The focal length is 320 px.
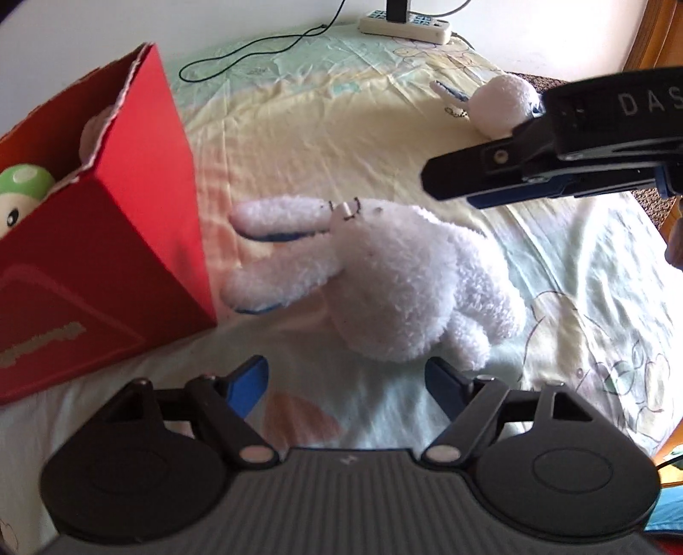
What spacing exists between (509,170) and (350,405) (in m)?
0.135

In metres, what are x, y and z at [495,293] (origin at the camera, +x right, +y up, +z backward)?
(0.069, -0.005, -0.143)

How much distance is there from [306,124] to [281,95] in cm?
8.0

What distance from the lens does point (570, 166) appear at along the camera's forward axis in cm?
7.3

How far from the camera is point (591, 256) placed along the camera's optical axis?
0.694 feet

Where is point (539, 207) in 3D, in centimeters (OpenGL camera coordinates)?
(16.1, 6.6, -23.6)

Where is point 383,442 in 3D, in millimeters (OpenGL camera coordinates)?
(16, -83, -152)

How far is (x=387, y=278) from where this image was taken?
0.125 metres

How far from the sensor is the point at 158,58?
0.163 metres

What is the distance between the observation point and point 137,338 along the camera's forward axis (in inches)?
6.07

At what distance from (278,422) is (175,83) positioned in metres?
0.502

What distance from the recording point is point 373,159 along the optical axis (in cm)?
25.8

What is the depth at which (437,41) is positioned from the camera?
42.4 centimetres

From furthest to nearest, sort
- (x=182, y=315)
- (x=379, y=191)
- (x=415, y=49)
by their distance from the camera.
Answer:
(x=415, y=49), (x=379, y=191), (x=182, y=315)

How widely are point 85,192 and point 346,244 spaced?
0.103 m

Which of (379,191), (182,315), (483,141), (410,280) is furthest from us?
(483,141)

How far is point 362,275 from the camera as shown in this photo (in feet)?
0.416

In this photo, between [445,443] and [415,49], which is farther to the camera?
[415,49]

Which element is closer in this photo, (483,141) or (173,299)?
(173,299)

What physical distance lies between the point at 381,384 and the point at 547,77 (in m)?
1.056

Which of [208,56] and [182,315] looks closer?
[182,315]

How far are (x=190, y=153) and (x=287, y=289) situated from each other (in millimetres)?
226

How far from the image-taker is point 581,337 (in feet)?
0.584
